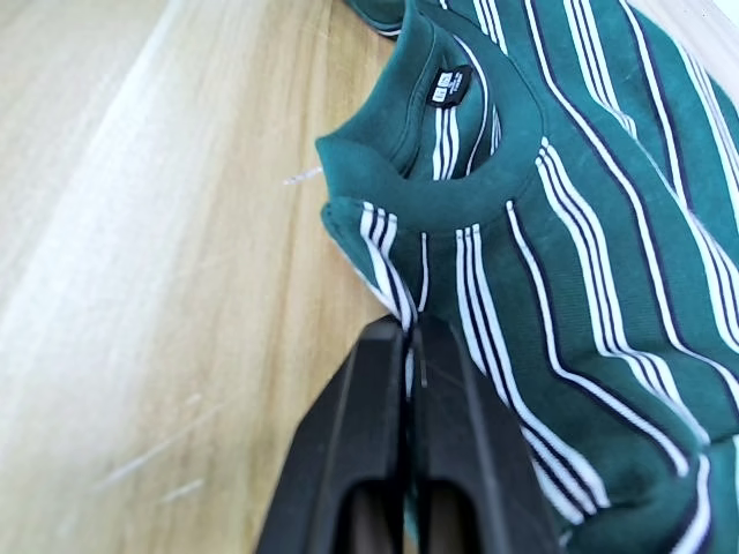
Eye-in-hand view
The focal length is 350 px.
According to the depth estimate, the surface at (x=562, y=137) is 0.15 m from the camera.
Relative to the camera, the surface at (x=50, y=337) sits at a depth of 0.09 m.
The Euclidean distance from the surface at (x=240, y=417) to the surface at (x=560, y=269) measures 0.11 m.
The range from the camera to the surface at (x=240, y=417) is 0.09 m.
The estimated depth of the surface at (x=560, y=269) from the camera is 0.12 m.
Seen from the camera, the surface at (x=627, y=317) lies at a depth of 0.13 m.
